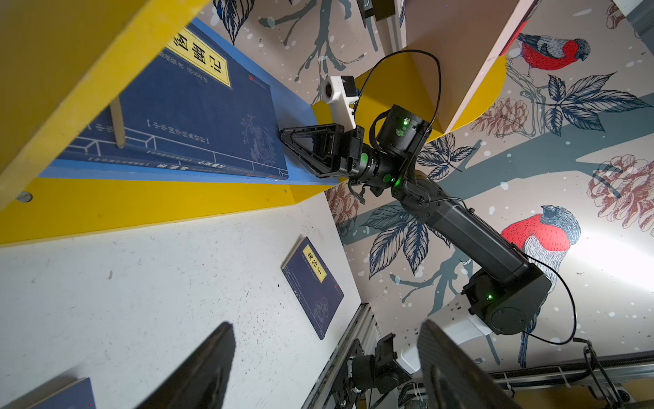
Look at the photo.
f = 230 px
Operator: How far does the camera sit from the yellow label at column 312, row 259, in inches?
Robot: 22.8in
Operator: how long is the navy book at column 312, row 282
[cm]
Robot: 19.2cm
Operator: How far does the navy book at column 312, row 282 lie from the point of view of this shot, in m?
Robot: 0.551m
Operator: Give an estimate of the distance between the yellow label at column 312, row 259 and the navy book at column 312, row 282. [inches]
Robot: 2.1in
